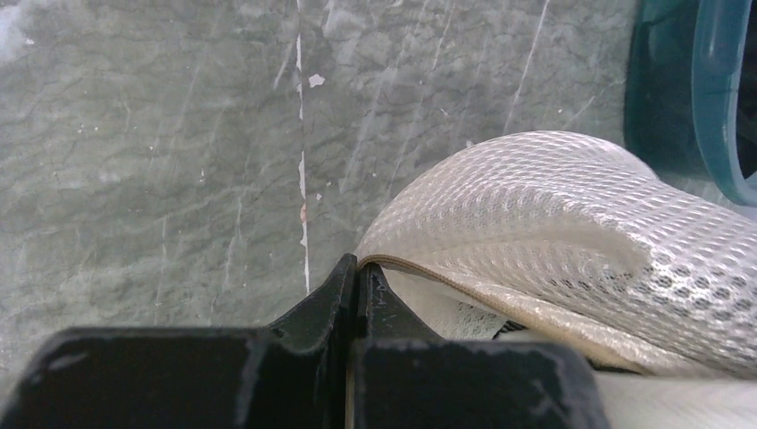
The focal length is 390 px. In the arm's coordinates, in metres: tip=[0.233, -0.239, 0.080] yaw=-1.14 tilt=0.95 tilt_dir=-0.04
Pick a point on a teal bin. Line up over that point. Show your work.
Teal bin: at (689, 127)
Going straight down, the gripper lands at: (299, 240)
Error right in the picture ≈ 0.290 m
Error up in the picture ≈ 0.077 m
Picture right, in the arm's axes = (cos(yaw), sin(yaw)) = (cos(-1.14), sin(-1.14)) = (0.418, -0.909)
Picture up, in the arm's axes = (-sin(yaw), cos(yaw)) = (0.909, 0.418)
Move = error right × picture right + error up × picture up = 0.290 × (0.418, -0.909) + 0.077 × (0.909, 0.418) = (0.191, -0.231) m
New position = tip + move = (0.233, -0.239) + (0.191, -0.231) = (0.424, -0.470) m
Distance to move = √(0.191² + (-0.231)²) = 0.300 m
Lined up before moving (within 0.02 m)? 0.300 ≥ 0.02, so no
